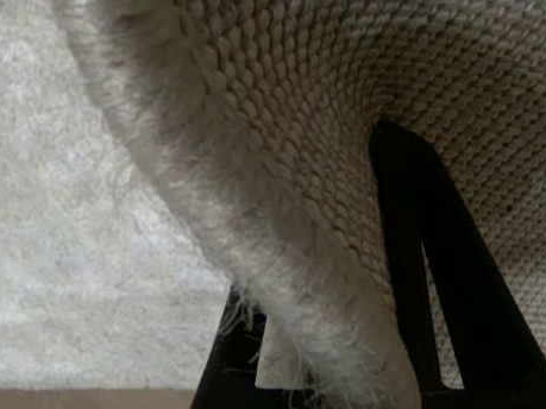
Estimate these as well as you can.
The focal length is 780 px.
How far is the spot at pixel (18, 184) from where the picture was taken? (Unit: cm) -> 39.4cm.
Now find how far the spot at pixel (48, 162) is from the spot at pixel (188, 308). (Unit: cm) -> 13.2cm.
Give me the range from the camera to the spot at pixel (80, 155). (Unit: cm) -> 36.1cm.
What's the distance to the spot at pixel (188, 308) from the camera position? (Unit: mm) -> 458mm.
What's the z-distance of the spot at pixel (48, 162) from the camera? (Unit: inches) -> 14.7in.
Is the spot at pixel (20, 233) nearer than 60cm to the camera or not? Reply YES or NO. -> YES.
